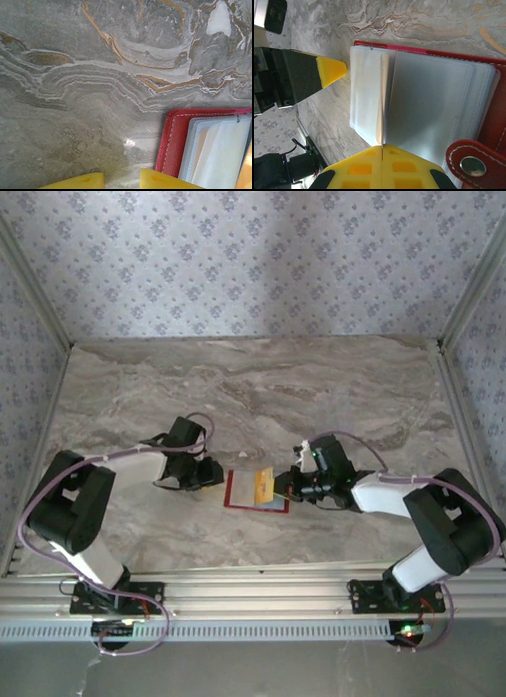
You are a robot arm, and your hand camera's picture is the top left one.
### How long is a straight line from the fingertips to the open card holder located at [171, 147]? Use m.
0.03 meters

